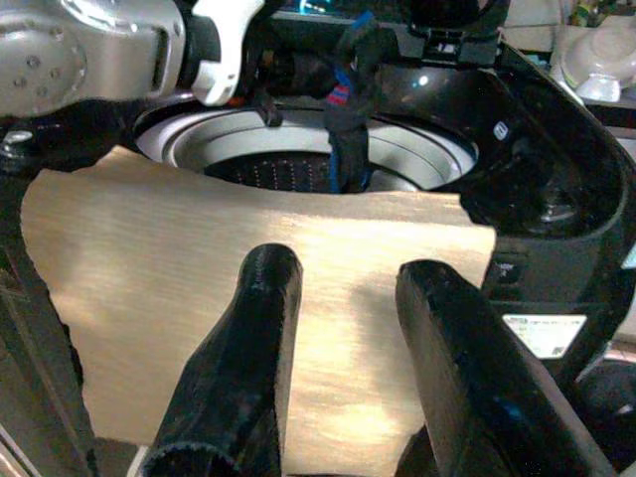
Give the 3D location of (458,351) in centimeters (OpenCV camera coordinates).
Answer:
(2.3, 2.0, 6.7)

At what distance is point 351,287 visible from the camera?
0.294 metres

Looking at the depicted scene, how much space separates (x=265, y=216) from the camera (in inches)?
11.22

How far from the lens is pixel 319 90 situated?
0.348m

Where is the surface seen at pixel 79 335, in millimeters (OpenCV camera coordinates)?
(-204, 87, 343)

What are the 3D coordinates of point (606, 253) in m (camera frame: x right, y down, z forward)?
(0.211, 0.015, 0.293)

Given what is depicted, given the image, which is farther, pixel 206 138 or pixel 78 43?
pixel 206 138

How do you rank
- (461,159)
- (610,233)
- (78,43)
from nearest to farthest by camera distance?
(78,43) → (610,233) → (461,159)

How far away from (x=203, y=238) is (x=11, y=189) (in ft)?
0.475

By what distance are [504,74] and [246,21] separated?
0.415 metres

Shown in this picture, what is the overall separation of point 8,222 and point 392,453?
36.4cm

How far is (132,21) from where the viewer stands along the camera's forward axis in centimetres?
22.0

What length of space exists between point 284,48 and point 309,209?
130 mm

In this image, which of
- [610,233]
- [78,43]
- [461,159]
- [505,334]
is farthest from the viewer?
[461,159]

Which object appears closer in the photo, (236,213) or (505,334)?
(505,334)

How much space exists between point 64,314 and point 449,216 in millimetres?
322

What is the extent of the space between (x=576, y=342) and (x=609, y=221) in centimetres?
11.0

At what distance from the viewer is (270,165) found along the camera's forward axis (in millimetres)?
725

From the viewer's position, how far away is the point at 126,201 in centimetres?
29.1

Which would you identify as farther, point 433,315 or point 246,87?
point 246,87

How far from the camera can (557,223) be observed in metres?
0.299

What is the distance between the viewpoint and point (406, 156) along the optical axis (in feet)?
2.149

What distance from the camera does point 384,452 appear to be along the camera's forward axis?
1.150 feet
